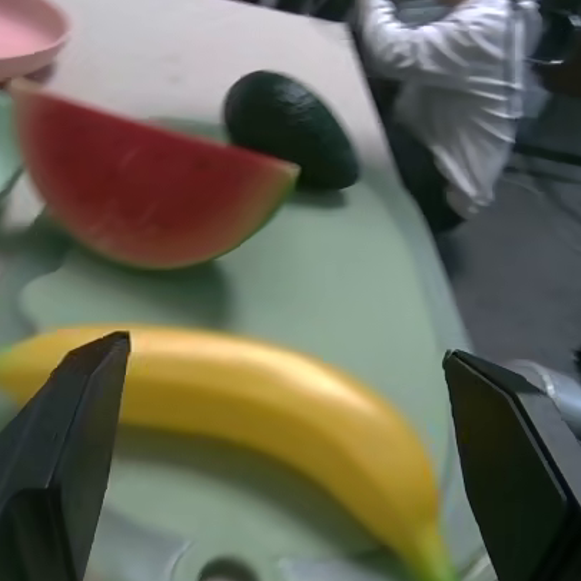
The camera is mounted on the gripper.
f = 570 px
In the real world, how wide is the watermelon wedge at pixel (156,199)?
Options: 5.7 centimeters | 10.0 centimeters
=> 5.7 centimeters
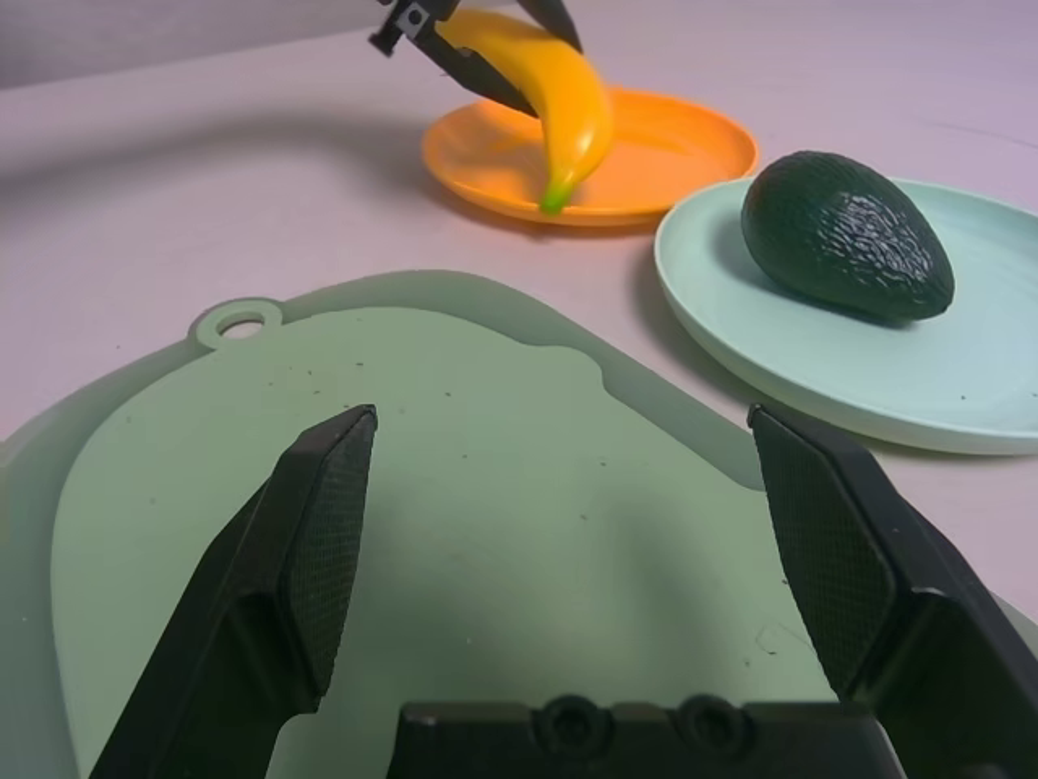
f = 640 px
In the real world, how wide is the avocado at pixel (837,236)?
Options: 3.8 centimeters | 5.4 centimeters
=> 5.4 centimeters
